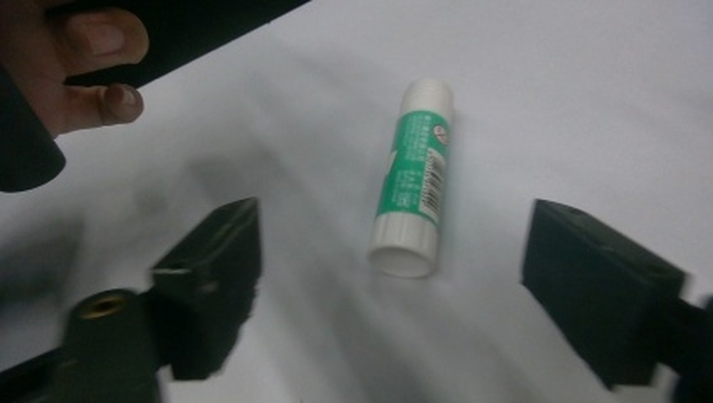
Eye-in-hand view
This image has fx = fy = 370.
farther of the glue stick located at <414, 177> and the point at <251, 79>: the point at <251, 79>
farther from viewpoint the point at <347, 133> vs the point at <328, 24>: the point at <328, 24>
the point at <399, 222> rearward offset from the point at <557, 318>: 2 in
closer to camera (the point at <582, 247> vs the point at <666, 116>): the point at <582, 247>
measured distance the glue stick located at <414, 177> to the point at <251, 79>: 7 in
